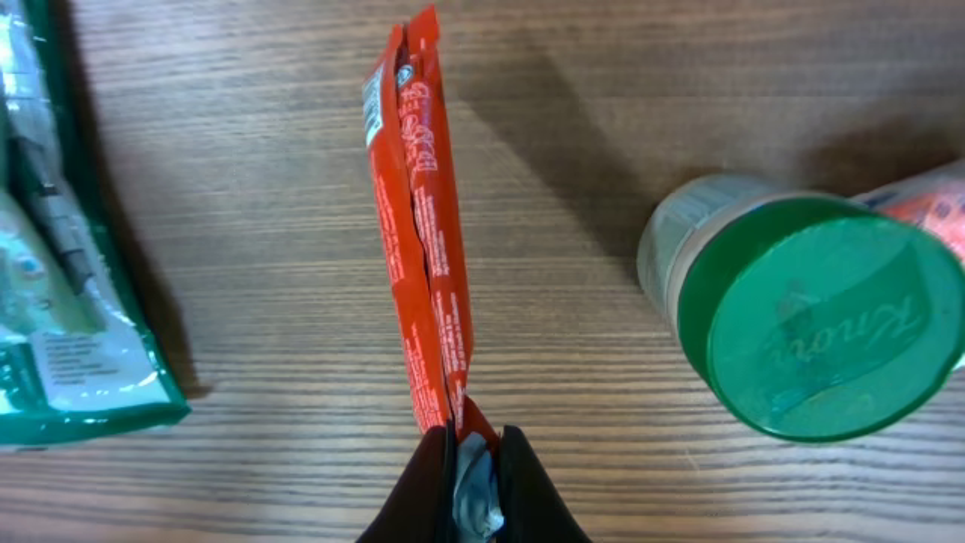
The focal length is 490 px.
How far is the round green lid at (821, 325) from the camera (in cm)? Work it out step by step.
Actual size: about 6.7 cm
Endpoints: (821, 198), (821, 441)
Size in the image = 441 - 198 = 243 px
Distance from the camera = focal length * actual size / size in the image = 490 * 6.7 / 243 = 13.5 cm
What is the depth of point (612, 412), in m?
0.234
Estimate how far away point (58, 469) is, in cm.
27.4
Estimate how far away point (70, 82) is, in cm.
20.1
